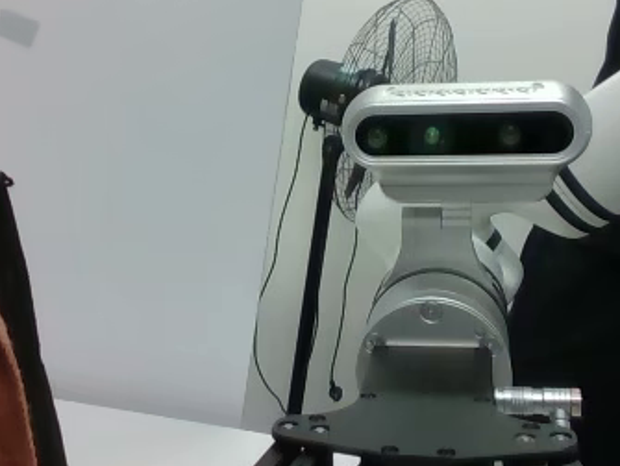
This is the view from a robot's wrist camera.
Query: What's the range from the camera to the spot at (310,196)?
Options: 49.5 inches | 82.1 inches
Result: 82.1 inches
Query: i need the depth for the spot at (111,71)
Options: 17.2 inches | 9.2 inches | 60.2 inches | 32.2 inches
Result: 32.2 inches
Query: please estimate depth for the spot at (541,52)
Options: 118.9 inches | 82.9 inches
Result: 82.9 inches
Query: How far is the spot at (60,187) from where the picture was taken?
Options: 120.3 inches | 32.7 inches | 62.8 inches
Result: 32.7 inches
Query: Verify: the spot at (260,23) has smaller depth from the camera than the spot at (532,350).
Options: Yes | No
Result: Yes
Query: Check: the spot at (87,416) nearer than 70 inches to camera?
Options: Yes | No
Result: Yes
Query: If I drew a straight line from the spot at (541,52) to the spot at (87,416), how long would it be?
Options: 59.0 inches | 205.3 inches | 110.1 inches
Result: 59.0 inches
